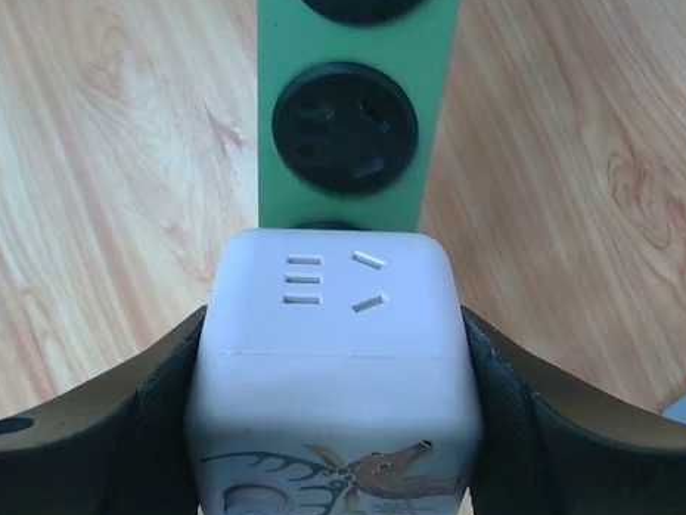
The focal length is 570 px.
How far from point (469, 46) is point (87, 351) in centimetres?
23.5

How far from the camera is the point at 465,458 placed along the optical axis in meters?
0.103

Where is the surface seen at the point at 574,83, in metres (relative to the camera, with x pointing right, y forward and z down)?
(0.101, 0.247, -0.076)

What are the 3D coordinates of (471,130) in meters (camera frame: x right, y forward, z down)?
(0.057, 0.254, -0.057)

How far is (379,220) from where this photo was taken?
15.1 cm

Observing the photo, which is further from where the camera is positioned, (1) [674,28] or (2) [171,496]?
(1) [674,28]

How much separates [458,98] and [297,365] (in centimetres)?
18.5

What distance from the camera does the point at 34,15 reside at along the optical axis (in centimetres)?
28.0

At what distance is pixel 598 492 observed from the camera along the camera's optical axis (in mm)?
66

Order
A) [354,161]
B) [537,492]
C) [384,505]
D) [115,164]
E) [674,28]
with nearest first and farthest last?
1. [537,492]
2. [384,505]
3. [354,161]
4. [674,28]
5. [115,164]

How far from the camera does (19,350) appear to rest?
0.954 feet

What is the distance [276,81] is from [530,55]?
160 millimetres

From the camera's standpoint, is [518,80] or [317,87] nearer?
[317,87]

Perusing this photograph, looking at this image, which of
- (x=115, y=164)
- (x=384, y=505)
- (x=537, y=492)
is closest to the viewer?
(x=537, y=492)

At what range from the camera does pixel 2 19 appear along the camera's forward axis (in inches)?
11.12

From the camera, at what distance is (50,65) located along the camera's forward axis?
0.919 feet

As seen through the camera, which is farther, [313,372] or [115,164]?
[115,164]

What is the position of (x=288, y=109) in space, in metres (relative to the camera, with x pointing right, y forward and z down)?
(-0.013, 0.132, -0.034)

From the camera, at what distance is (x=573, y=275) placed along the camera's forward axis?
0.824ft

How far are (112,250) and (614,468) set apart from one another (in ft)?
0.861

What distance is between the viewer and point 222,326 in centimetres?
11.1

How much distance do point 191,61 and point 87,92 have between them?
0.055 meters

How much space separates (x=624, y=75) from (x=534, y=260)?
8.8 centimetres
